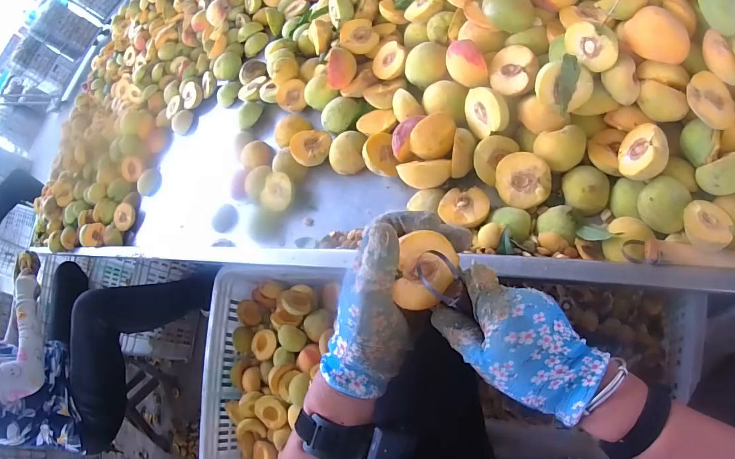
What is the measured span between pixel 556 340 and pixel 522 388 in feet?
0.139

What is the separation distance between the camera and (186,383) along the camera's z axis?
1128 millimetres

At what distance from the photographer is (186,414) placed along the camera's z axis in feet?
3.605

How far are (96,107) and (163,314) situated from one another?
847 mm

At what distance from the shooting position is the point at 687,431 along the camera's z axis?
19.3cm

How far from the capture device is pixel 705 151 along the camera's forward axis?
0.967 feet

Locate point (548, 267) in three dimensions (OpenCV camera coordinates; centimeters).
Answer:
(16.7, 3.2, 35.3)

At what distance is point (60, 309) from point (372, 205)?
3.807ft

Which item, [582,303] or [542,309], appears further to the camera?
[582,303]

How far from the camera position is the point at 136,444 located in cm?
116.8

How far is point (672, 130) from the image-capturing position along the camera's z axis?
0.346m

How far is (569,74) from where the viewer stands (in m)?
0.353

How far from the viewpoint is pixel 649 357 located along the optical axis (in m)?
0.533

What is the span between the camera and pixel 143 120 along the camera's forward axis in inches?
34.59

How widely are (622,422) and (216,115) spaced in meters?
0.834

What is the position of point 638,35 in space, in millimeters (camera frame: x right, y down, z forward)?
(247, -198, 299)

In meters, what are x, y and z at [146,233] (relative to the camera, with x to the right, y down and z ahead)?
(-0.489, -0.005, 0.816)

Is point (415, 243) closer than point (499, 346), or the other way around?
point (499, 346)

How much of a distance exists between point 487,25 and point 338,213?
12.09 inches

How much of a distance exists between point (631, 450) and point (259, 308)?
764 mm
